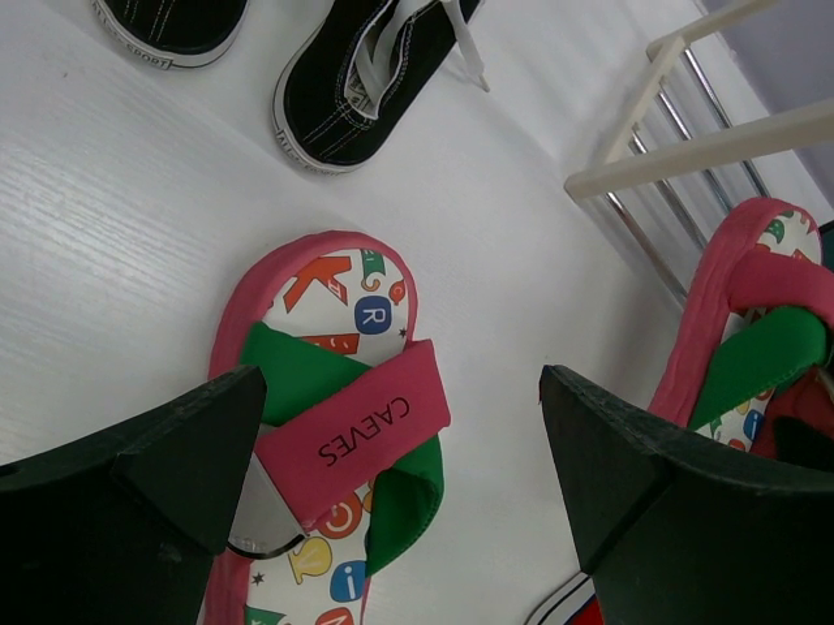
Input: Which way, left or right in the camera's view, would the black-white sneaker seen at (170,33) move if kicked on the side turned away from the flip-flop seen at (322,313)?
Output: Right
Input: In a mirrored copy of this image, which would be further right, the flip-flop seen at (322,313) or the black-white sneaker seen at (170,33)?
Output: The black-white sneaker
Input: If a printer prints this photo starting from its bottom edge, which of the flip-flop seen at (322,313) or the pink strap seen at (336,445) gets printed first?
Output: The pink strap
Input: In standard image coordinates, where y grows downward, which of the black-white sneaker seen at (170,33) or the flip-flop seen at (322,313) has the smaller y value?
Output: The black-white sneaker
